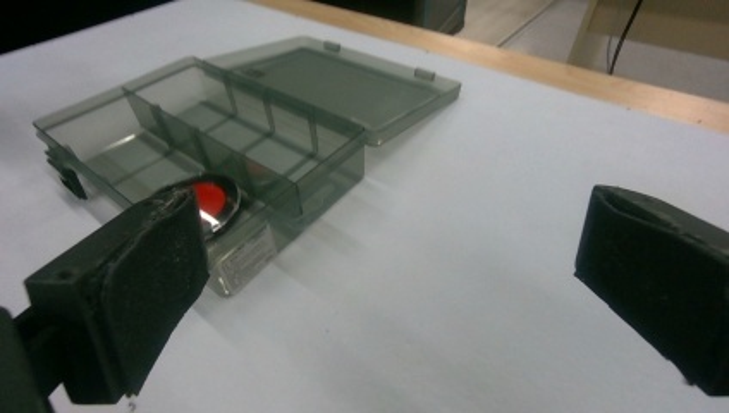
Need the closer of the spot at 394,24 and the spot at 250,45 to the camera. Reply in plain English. The spot at 250,45.
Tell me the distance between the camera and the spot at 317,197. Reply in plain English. Roughly 0.228m.
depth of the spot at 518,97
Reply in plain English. Around 0.339m.
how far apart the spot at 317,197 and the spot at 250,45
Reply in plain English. Estimated: 0.304m.
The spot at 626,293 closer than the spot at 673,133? Yes
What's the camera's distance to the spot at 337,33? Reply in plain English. Looks like 0.459m.
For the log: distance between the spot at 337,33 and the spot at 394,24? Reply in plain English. I get 0.097m.
